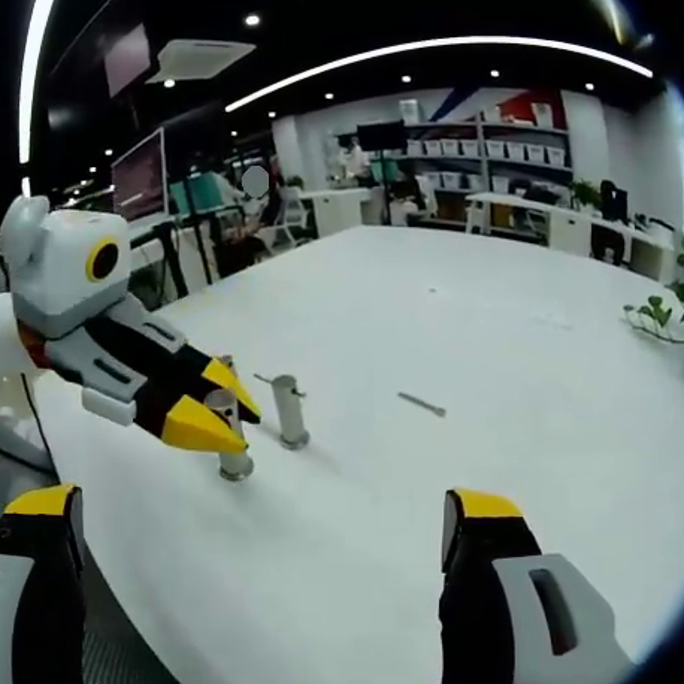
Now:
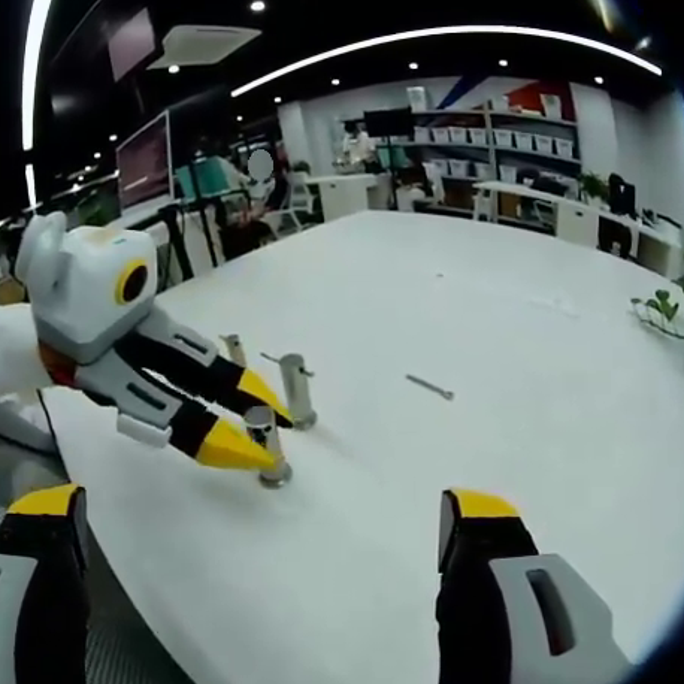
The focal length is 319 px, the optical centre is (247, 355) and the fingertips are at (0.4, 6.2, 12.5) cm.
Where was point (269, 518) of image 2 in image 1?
[263, 532]
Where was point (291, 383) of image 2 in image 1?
[283, 402]
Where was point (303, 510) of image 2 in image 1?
[298, 525]
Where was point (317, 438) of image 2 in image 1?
[310, 456]
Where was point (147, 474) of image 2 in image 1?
[138, 485]
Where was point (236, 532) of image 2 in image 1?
[232, 543]
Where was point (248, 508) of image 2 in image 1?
[242, 522]
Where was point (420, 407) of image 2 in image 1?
[412, 424]
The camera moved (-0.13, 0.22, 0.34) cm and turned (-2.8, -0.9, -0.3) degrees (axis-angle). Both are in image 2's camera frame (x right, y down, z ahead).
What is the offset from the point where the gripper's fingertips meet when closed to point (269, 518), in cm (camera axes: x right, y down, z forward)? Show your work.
Same point in image 1: (263, 532)
Lens distortion: too large to triangulate
Depth by eye ≈ 19.7 cm
Right of the camera ≈ 1.5 cm
Down from the camera ≈ 11.2 cm
Offset = (right, down, depth) - fingertips = (1.5, 11.2, 19.7) - (0.4, 6.2, 12.5) = (1.1, 5.0, 7.2) cm
Between the fingers? no
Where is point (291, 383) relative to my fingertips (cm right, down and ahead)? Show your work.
Same point in image 1: (283, 402)
Lens distortion: small
Without the rotation = (283, 402) rotated by (2.8, 0.9, 0.3) degrees = (288, 386)
Parallax in x = 288 - 291 = -3 px, too small to triangulate
Depth by eye ≈ 23.9 cm
Right of the camera = (x - centre x) * depth / focal length = (291 - 247) * 23.9 / 319 = 3.3 cm
Down from the camera = (y - centre y) * depth / focal length = (383 - 355) * 23.9 / 319 = 2.1 cm
Offset = (right, down, depth) - fingertips = (3.3, 2.1, 23.9) - (0.4, 6.2, 12.5) = (2.9, -4.1, 11.4) cm
Between the fingers? no
